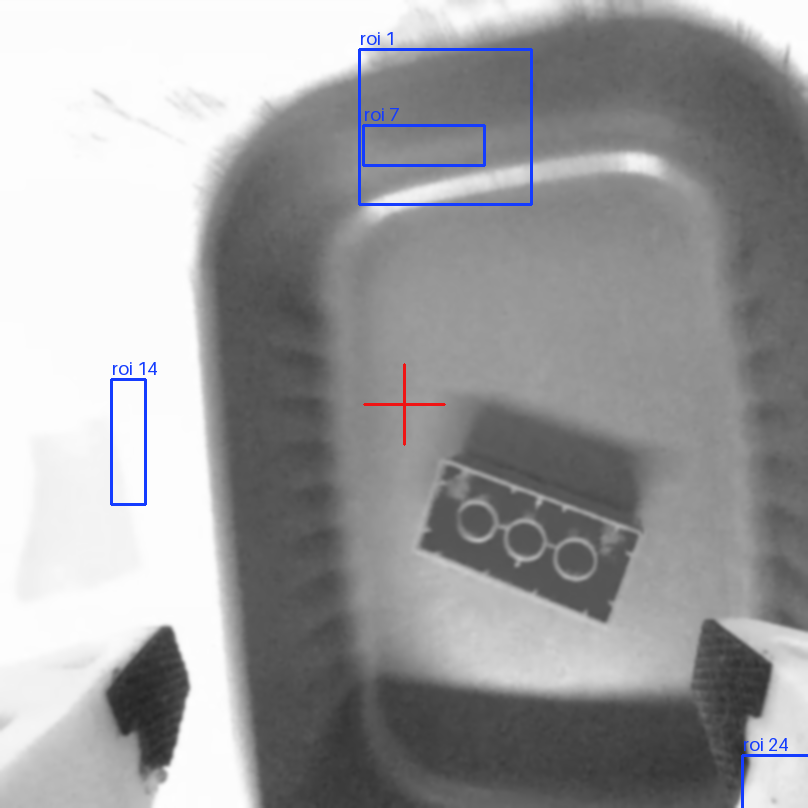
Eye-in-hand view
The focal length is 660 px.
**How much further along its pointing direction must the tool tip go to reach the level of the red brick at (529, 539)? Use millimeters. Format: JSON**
{"value_mm": 96}

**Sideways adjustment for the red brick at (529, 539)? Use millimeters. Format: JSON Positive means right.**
{"right_mm": 29}

